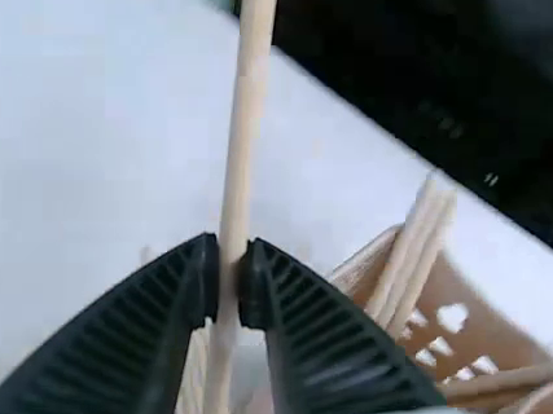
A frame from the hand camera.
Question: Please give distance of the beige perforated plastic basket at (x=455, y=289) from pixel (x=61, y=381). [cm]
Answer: 19 centimeters.

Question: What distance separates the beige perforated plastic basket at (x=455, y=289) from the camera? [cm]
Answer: 25 centimeters.

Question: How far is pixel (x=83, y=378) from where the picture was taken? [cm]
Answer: 9 centimeters.

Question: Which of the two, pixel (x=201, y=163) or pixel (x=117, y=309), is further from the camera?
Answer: Pixel (x=201, y=163).

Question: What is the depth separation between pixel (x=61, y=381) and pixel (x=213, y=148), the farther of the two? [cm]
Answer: 33 centimeters.

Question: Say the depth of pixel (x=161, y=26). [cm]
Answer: 47 centimeters.

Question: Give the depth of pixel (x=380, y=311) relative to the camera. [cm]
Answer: 23 centimeters.

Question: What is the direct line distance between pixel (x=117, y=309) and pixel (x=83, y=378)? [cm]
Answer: 2 centimeters.

